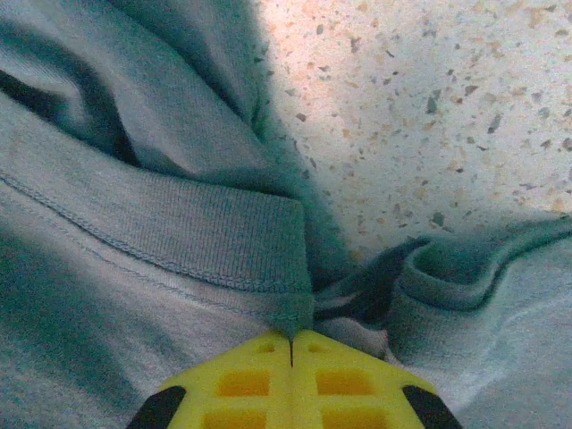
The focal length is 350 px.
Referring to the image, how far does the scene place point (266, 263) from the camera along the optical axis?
0.289 feet

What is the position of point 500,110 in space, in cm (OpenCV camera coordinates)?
(5.3, -2.7, 8.6)

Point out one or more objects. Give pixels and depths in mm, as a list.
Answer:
- grey shirt [135,224]: 97 mm

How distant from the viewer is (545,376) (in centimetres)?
10.5

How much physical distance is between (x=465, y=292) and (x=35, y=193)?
0.408 feet

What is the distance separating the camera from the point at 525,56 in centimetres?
8.1

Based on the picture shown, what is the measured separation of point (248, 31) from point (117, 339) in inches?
4.39

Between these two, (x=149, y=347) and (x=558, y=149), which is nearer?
(x=558, y=149)

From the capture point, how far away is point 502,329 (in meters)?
0.095

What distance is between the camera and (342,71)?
92 mm

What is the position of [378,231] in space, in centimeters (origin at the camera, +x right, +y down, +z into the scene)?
(2.7, 0.4, 10.5)

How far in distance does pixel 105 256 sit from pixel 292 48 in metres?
0.081

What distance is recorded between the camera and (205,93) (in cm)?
9.0

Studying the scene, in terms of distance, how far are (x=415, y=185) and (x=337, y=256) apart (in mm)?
32

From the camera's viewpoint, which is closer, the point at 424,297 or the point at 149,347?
the point at 424,297

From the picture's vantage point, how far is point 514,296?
92 millimetres

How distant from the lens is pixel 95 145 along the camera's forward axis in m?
0.104
